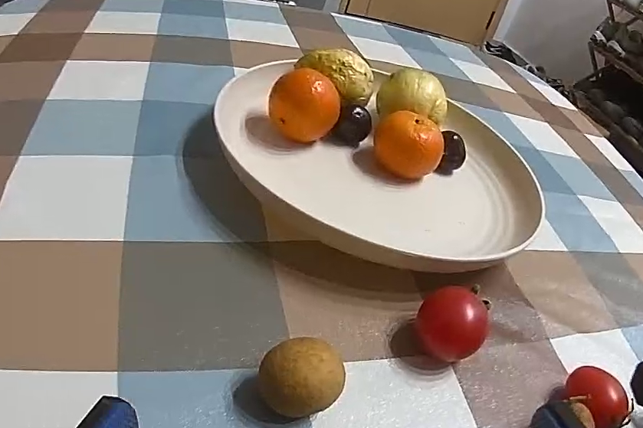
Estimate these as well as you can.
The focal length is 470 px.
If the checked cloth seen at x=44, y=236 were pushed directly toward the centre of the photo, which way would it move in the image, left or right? right
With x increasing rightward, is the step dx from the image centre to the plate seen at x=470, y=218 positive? yes
